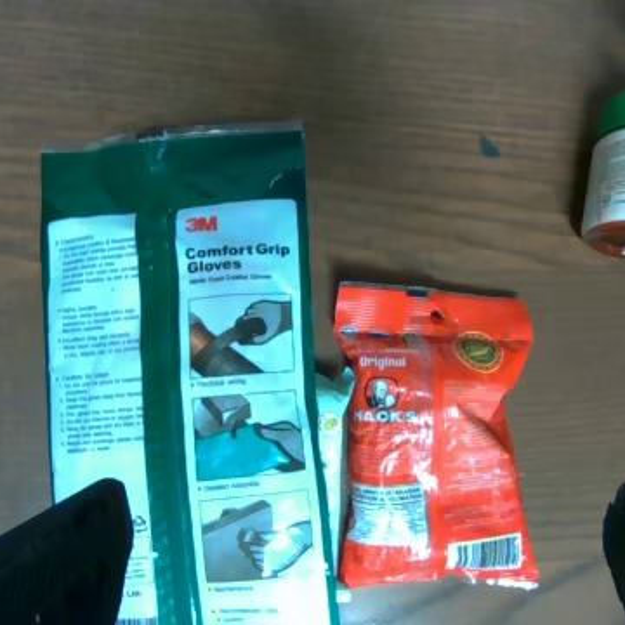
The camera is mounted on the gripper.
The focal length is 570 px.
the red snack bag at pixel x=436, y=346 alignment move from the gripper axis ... right 0.04 meters, down 0.08 meters
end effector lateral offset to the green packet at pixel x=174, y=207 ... left 0.10 meters
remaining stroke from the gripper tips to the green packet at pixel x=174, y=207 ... 0.21 meters
